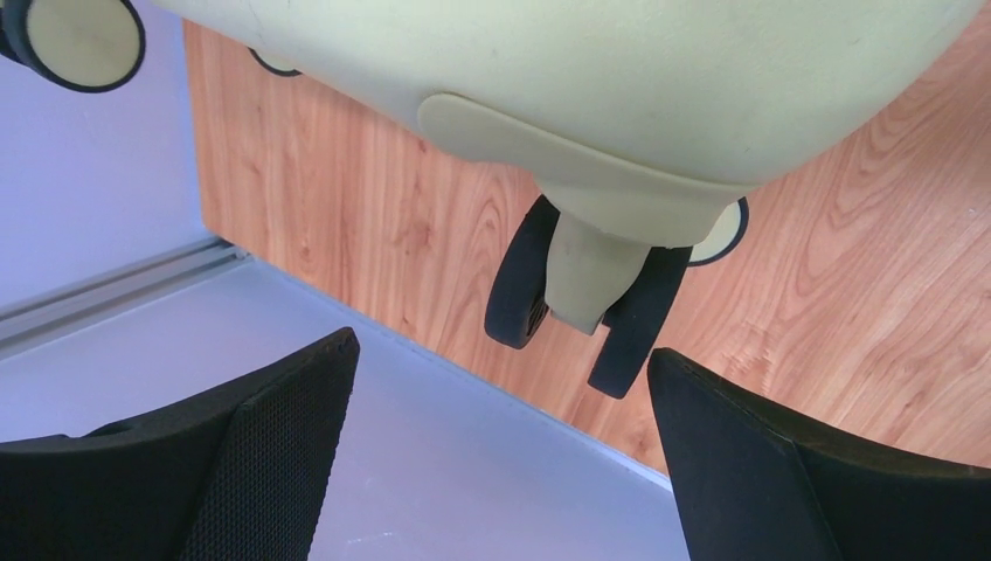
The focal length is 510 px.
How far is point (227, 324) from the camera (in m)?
0.51
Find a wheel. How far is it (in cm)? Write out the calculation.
Location: (635, 318)
Edges: (612, 305), (662, 327)
Apparent size = sqrt((662 - 612)**2 + (327 - 305)**2) = 55 px
True size ~ 1.6 cm
Depth = focal length * true size / apparent size = 510 * 1.6 / 55 = 14.8 cm
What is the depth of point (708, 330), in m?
0.33
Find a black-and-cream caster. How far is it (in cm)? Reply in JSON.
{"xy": [74, 40], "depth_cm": 23.3}
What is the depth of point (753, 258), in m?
0.30
